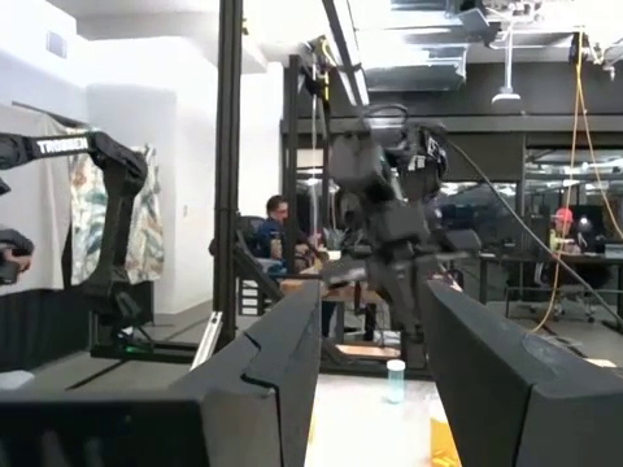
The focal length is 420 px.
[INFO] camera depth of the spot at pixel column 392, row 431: 55.0 cm
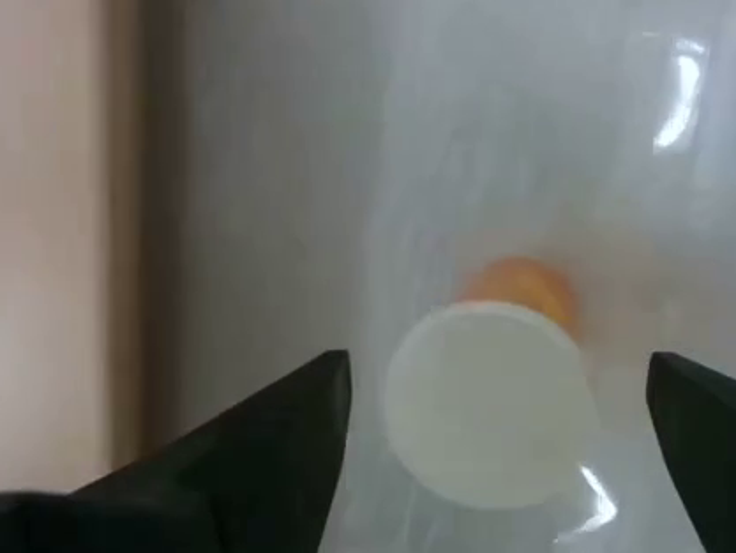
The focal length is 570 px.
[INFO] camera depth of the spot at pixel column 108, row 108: 15.9 cm
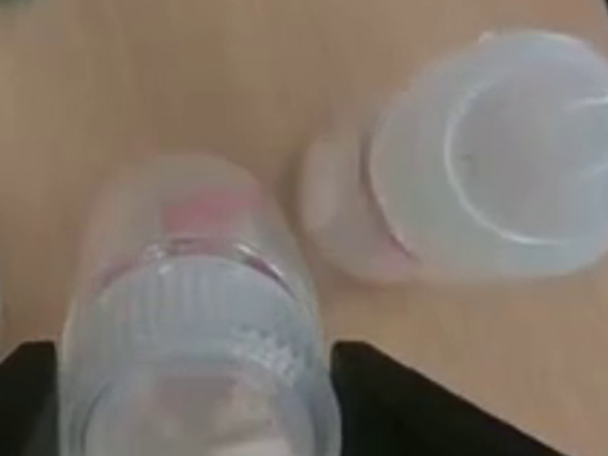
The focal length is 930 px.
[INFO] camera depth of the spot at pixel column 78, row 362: 10.4 cm
